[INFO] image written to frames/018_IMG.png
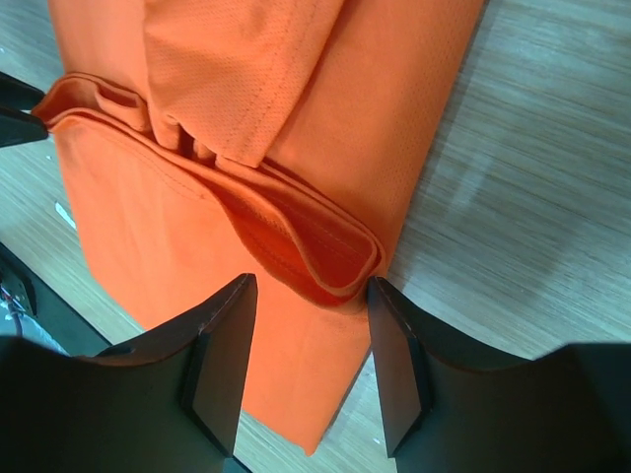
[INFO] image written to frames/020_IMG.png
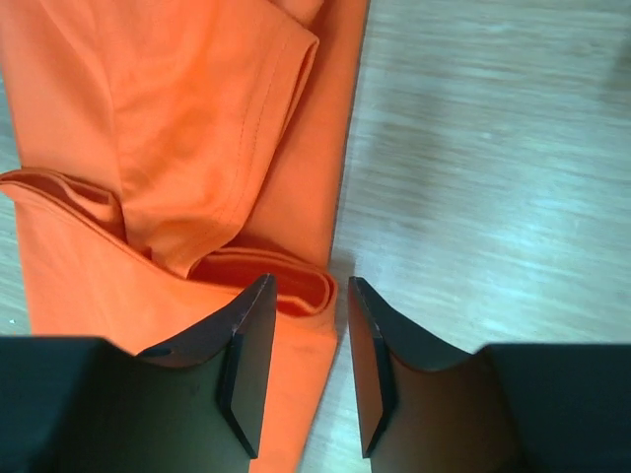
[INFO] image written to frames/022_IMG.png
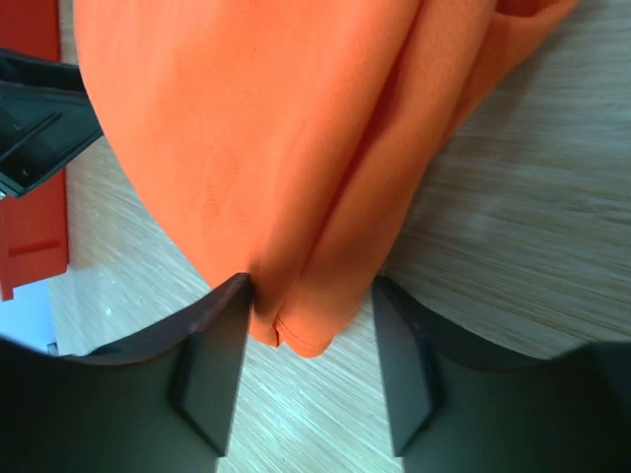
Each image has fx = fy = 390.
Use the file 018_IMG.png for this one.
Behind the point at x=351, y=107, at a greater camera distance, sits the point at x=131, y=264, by 135mm.
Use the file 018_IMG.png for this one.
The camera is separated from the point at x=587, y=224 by 115mm.
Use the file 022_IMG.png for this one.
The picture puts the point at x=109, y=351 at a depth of 72mm.
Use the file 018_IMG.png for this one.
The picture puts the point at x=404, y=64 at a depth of 120mm.
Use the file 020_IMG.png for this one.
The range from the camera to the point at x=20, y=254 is 277mm.
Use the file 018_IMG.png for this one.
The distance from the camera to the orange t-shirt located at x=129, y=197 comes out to 230mm.
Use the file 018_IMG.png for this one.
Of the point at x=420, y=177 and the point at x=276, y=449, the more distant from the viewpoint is the point at x=276, y=449.
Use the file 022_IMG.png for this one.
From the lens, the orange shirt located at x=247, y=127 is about 144mm away.
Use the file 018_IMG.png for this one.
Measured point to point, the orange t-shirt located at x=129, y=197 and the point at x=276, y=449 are 212mm apart.
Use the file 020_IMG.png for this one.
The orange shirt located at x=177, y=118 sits 197mm from the camera.
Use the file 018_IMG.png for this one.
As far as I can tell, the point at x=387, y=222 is 148mm from the camera.
